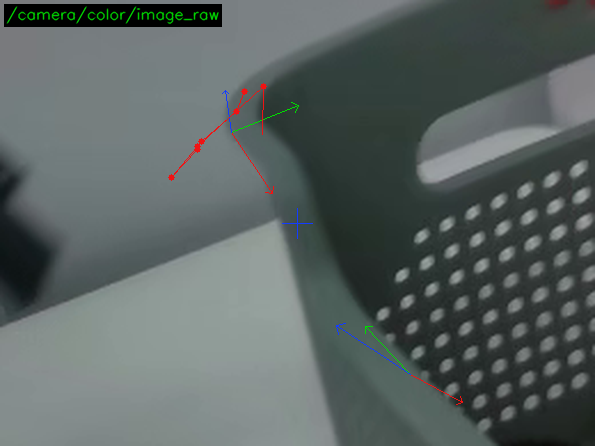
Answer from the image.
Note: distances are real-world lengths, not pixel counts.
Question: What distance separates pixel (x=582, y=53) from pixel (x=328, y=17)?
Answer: They're about 313 mm apart.

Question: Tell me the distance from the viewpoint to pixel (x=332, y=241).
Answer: I'd say 458 mm.

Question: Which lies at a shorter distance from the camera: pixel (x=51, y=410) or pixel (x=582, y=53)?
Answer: Pixel (x=582, y=53) is closer.

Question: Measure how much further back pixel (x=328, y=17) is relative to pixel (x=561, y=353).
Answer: Pixel (x=328, y=17) is farther by 261 mm.

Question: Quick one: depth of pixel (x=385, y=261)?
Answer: Roughly 470 mm from the viewpoint.

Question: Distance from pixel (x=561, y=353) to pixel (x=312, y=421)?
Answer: Around 129 mm.

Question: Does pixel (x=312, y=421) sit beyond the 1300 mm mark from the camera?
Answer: No.

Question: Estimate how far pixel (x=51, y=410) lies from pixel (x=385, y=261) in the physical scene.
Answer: Looks like 247 mm.

